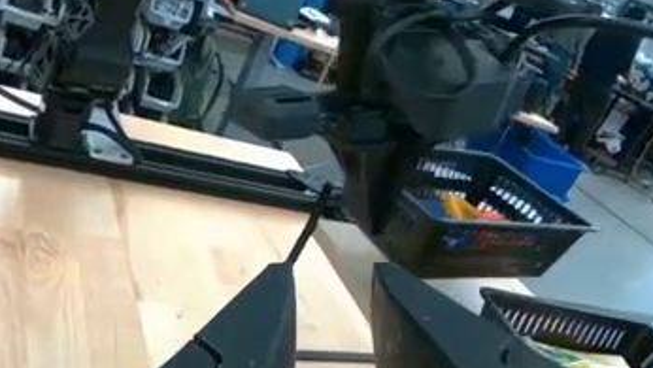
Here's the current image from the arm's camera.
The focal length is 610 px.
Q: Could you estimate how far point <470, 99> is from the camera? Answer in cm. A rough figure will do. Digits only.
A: 31
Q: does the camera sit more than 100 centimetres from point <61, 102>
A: nope
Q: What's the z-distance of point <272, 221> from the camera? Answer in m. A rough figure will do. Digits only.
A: 0.76
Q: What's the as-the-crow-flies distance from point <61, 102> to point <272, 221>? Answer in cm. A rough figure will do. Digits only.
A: 29
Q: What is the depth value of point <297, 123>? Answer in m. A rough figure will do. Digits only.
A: 0.33
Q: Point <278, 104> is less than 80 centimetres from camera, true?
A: yep
